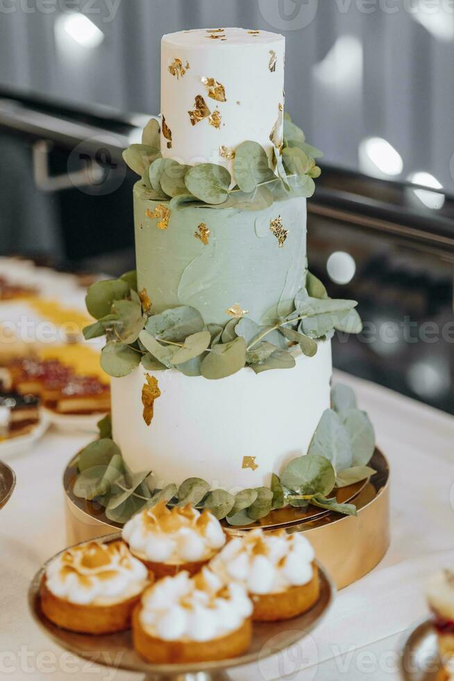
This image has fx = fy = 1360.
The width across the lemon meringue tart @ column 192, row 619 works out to 8.3cm.
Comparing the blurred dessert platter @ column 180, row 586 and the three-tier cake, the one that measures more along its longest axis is the three-tier cake.
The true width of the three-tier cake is 23.3cm.
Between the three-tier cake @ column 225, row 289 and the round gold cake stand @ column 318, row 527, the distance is 22.4cm.
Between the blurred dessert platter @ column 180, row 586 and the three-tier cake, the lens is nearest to the blurred dessert platter.
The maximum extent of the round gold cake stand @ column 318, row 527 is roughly 29.3cm.
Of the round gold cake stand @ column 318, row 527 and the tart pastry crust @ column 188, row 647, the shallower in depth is the tart pastry crust.
